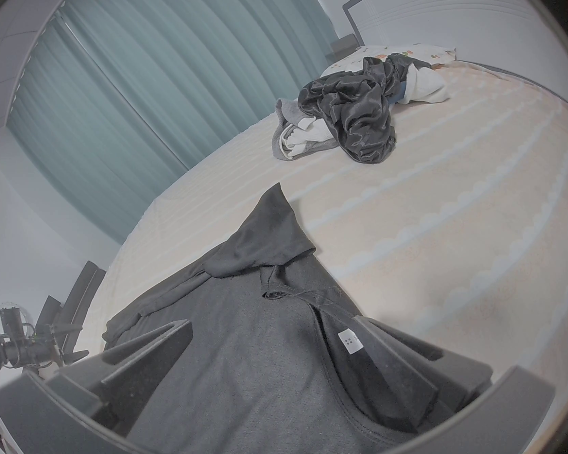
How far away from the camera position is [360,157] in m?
0.253

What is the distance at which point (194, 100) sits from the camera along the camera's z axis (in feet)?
3.658

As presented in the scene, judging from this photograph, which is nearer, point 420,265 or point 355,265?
point 420,265

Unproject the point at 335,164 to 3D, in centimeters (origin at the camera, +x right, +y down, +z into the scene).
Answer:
(9.1, -10.8, 29.5)

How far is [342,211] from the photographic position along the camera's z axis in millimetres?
219

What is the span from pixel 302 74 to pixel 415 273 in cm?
165.2

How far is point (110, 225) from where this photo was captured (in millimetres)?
1603

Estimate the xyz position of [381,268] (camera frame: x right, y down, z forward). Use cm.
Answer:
(9.2, 3.8, 15.2)

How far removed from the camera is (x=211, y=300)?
216 millimetres

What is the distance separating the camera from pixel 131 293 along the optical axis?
0.366 m

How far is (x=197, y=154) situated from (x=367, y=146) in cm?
157.0

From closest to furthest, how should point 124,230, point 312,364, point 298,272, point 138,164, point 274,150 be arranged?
point 312,364
point 298,272
point 274,150
point 138,164
point 124,230

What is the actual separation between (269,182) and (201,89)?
1.357 m

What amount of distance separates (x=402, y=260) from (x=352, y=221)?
0.074 m

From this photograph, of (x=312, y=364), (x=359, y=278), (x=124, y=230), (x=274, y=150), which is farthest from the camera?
(x=124, y=230)

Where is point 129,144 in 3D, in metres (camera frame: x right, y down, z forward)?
(-1.395, -0.784, 1.164)

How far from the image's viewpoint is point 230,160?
2.182 feet

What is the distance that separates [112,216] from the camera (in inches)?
60.92

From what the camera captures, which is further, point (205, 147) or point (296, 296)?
point (205, 147)

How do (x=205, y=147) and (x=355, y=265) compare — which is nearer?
(x=355, y=265)

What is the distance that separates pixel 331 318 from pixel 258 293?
0.089 m

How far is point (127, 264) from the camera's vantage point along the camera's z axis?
0.554 metres

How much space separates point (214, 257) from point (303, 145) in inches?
10.96
